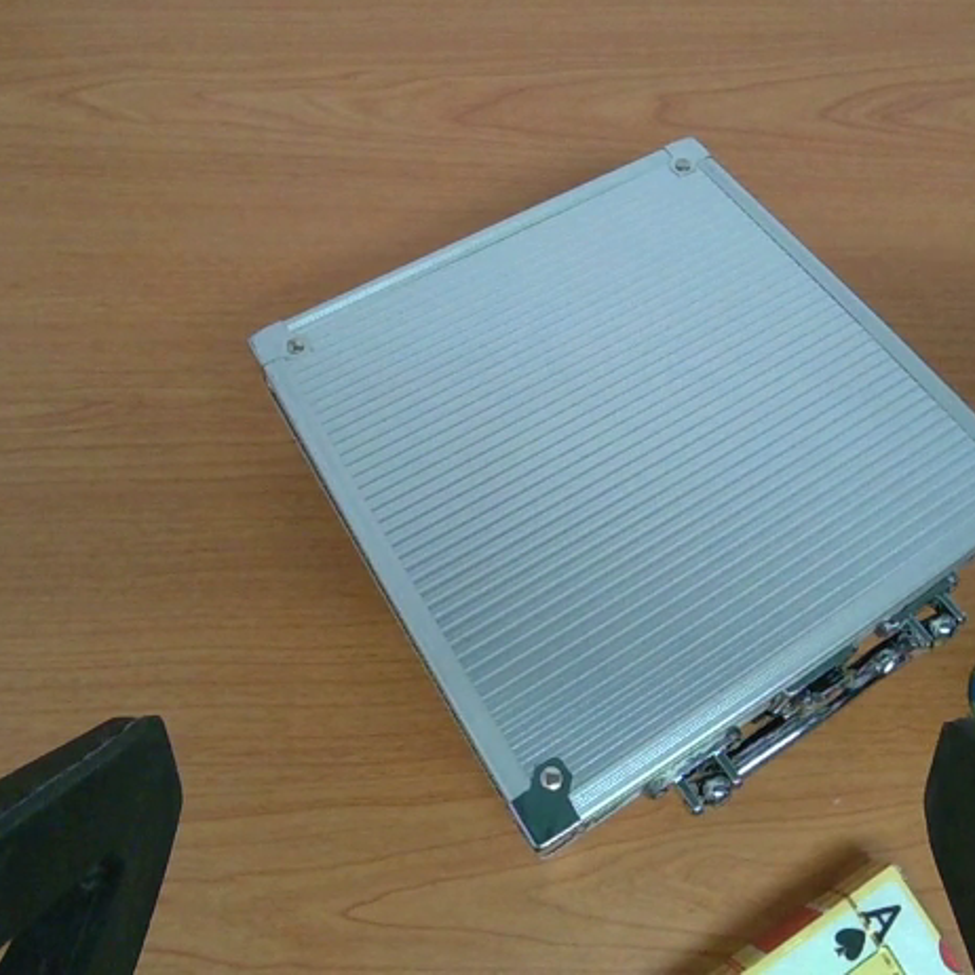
Would a 8.7 cm slot accommodate the shut case at <640, 490> widthwise? Format: JSON
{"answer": false}
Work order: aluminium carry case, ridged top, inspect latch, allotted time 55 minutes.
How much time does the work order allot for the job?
The work order allots 55 minutes.
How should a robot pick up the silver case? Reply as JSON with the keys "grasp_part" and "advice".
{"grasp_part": "handle", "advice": "Grip the metal handle firmly and lift slowly, keeping the case level."}
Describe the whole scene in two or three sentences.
A silver case with a ridged top and a metal handle lies at an angle on a wood-grain surface. Part of a card box showing an ace of spades is at the bottom right. Dark gripper fingers reach in from the lower left and right edges.
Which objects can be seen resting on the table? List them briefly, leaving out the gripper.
Silver metal case, playing card box, and a sliver of a dark blue object
